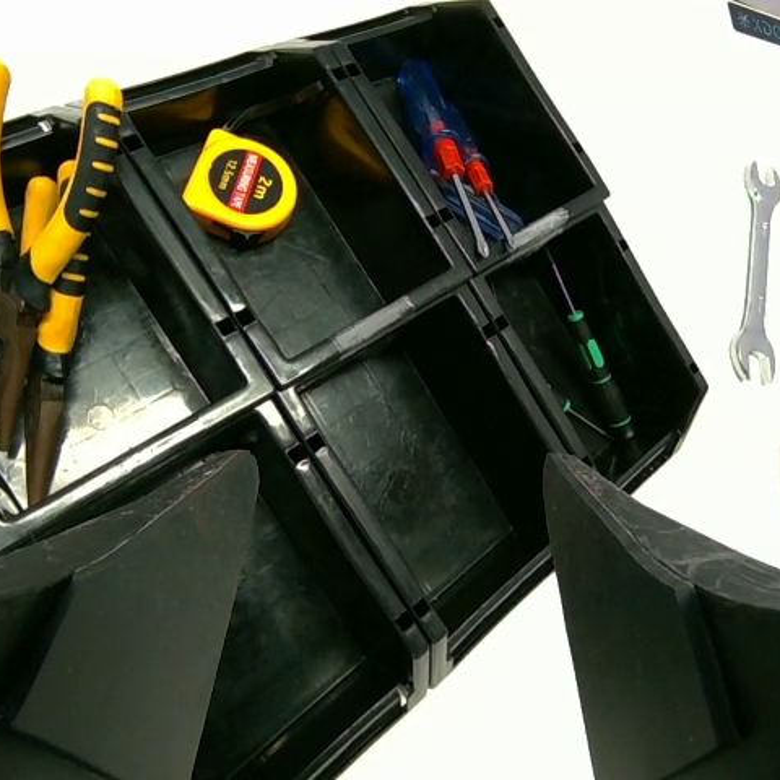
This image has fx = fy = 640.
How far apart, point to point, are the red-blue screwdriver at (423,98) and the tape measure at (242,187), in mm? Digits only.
133

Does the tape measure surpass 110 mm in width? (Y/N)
N

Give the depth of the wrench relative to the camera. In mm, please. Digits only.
546

